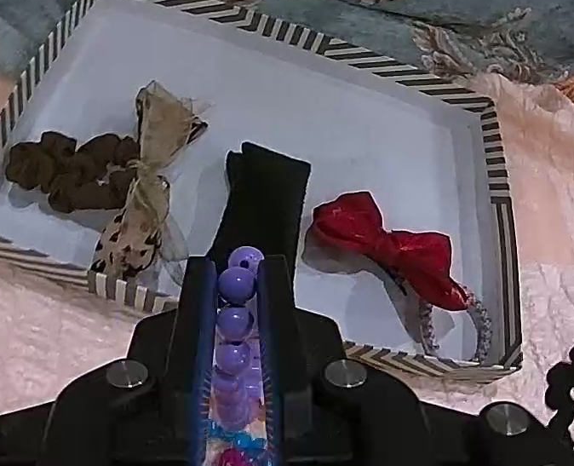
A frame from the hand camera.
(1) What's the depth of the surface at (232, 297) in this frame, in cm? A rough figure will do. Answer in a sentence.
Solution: The surface at (232, 297) appears at a camera distance of 13 cm.
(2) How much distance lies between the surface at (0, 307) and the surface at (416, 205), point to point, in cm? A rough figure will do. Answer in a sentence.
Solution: The surface at (416, 205) lies at a distance from the surface at (0, 307) of about 28 cm.
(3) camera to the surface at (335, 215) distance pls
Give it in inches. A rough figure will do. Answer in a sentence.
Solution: Seen from the camera, the surface at (335, 215) lies at a depth of 12 in.
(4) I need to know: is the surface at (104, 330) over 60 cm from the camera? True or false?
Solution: false
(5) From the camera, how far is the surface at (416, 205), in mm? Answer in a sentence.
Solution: From the viewpoint of this photo, the surface at (416, 205) is 370 mm away.
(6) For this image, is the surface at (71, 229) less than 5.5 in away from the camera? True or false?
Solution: false
